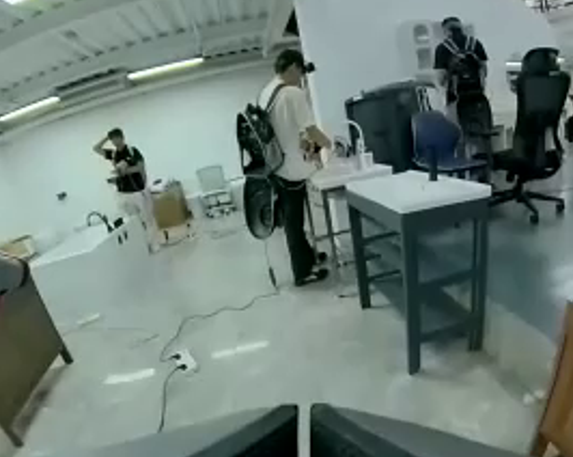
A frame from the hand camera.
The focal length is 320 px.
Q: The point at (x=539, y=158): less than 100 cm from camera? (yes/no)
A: No
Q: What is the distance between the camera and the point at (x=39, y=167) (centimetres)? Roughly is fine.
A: About 497 cm
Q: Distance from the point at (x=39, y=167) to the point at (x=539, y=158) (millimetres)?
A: About 6737 mm
